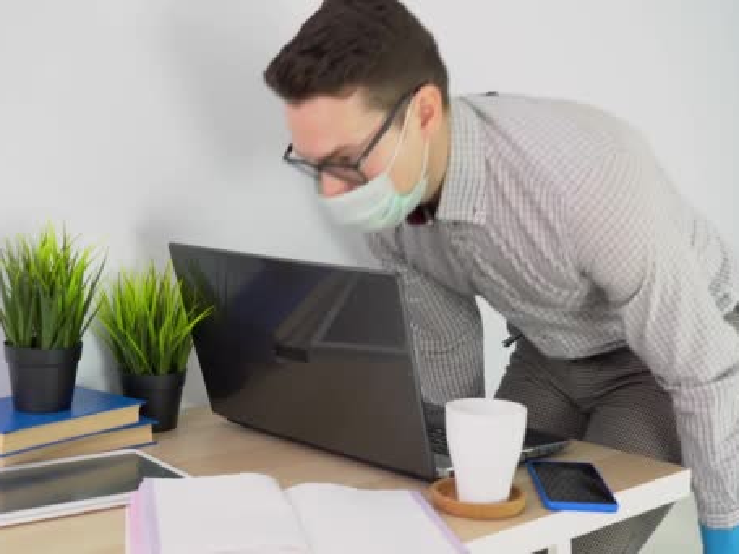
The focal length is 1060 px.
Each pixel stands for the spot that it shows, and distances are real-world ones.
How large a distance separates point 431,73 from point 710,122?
1257 millimetres

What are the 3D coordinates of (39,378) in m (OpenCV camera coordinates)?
(-0.39, 0.12, 1.24)

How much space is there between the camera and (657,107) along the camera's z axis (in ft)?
7.07

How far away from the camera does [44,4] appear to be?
4.34 feet

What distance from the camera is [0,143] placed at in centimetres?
131

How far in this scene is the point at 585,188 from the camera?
1.18 metres

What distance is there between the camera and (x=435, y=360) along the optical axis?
61.0 inches

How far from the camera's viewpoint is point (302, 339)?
48.0 inches

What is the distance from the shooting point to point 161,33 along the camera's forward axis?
1.43m

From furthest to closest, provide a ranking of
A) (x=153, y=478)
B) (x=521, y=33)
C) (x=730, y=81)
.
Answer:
(x=730, y=81)
(x=521, y=33)
(x=153, y=478)

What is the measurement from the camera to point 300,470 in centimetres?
121

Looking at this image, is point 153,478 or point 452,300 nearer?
point 153,478

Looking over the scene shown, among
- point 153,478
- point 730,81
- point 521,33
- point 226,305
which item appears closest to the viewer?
point 153,478

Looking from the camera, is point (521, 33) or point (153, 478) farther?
point (521, 33)

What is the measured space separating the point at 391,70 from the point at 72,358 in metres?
0.51

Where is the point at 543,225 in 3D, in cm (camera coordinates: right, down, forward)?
(20, -6, 122)

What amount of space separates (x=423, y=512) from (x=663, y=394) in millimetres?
486

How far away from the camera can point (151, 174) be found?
145 centimetres

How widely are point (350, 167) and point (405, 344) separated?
0.22m

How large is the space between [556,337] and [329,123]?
459mm

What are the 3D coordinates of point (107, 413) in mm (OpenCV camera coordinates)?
(-313, 164, 1264)

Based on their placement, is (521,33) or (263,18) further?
(521,33)

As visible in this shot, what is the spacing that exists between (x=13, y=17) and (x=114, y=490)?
60 centimetres
